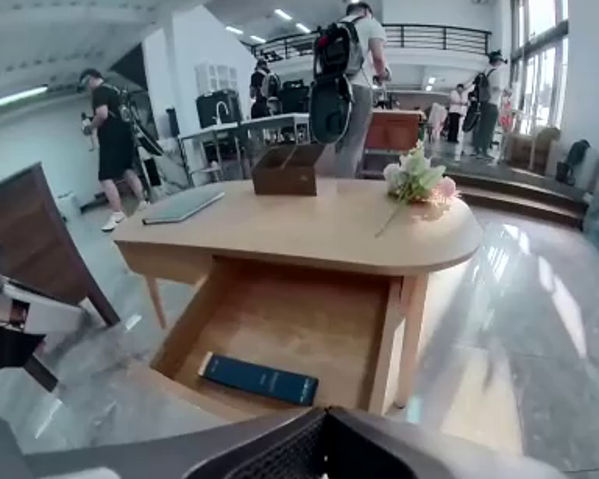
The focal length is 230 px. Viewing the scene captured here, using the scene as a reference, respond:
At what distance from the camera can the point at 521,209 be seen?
61.40 inches

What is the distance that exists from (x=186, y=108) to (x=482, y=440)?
4.293m

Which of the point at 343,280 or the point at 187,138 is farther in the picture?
the point at 187,138

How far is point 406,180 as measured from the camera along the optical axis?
503 mm

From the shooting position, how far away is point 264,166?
708 mm

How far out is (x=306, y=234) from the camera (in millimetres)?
399

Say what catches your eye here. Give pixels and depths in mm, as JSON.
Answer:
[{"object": "book", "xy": [259, 376], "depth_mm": 292}, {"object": "drawer", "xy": [294, 317], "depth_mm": 384}]

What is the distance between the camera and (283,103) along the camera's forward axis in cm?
336.8

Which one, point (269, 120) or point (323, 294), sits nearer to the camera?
point (323, 294)

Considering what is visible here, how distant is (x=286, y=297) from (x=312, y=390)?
18.5 centimetres

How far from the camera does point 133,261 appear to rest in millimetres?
612

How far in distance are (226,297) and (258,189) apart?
1.112 ft

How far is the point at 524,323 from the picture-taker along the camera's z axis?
61.4 centimetres

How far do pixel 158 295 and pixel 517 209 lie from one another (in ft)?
8.358

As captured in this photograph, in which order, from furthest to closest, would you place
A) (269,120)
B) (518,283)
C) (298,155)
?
1. (269,120)
2. (518,283)
3. (298,155)

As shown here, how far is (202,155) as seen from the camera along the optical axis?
3.441 meters

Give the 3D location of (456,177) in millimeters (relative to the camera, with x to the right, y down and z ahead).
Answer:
(1476, -664, 2003)

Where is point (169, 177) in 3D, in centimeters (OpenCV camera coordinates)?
(-195.9, -99.3, 343.4)
